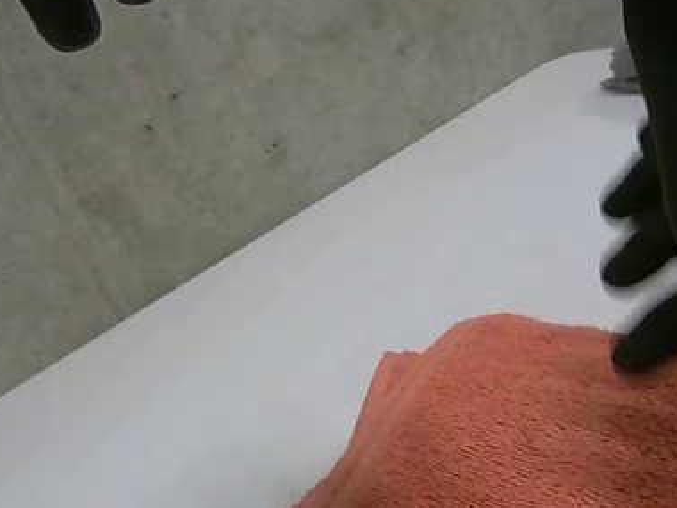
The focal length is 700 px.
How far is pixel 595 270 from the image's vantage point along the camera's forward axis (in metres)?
0.41

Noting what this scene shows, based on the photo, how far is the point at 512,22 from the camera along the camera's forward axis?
0.89 m

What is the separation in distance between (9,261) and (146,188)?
0.452 feet

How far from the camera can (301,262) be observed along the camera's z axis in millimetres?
620

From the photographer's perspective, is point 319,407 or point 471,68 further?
point 471,68

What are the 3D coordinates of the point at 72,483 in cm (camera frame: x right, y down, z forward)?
(-16.2, 14.0, 43.6)

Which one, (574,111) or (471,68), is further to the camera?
(471,68)

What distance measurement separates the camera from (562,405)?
25.6cm

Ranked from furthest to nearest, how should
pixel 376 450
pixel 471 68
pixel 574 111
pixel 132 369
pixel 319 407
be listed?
pixel 471 68
pixel 574 111
pixel 132 369
pixel 319 407
pixel 376 450

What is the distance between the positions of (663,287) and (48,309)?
516 millimetres

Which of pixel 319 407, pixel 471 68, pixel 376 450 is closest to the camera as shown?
pixel 376 450

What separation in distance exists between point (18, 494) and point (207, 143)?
36.9 cm

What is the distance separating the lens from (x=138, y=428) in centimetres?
46.7

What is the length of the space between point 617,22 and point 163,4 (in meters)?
0.68

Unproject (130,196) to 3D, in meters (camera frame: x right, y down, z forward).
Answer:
(-0.198, -0.055, 0.668)

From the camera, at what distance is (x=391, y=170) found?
76.8 centimetres

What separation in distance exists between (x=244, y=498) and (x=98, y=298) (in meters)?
0.36

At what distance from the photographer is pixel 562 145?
0.62 metres

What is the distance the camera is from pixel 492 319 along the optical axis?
0.32 metres

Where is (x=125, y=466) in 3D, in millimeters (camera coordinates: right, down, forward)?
(-128, 127, 429)

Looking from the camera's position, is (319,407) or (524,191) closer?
(319,407)

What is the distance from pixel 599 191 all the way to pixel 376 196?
0.25 meters

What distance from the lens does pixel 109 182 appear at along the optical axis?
65.6 centimetres
